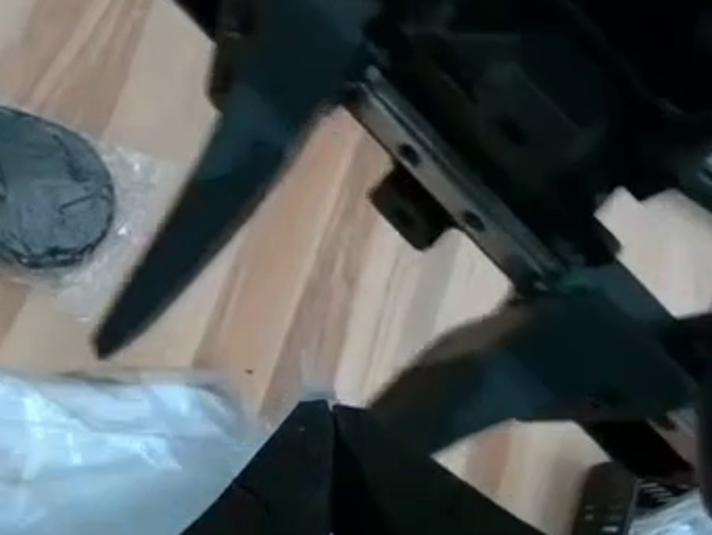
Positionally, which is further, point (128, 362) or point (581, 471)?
point (581, 471)

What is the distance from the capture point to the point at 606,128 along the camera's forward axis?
0.456ft

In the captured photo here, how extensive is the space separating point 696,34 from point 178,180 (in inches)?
11.23

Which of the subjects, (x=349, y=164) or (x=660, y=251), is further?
(x=660, y=251)

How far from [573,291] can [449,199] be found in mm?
34

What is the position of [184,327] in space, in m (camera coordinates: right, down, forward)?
(-0.090, 0.031, 0.345)

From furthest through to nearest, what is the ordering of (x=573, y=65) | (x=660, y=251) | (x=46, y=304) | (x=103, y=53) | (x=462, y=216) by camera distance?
(x=660, y=251), (x=103, y=53), (x=46, y=304), (x=462, y=216), (x=573, y=65)

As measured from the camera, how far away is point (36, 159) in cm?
31.5

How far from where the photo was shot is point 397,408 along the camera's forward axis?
13.1 centimetres

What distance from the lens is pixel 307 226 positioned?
1.296 ft

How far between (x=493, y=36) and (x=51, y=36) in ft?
0.956

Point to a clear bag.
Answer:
(5,187)

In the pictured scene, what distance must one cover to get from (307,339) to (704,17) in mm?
284

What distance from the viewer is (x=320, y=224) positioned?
40.0cm

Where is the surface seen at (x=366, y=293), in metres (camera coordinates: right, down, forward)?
(0.005, 0.016, 0.404)

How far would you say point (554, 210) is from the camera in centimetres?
14.8

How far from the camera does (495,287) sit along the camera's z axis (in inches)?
17.76

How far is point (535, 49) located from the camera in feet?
0.454
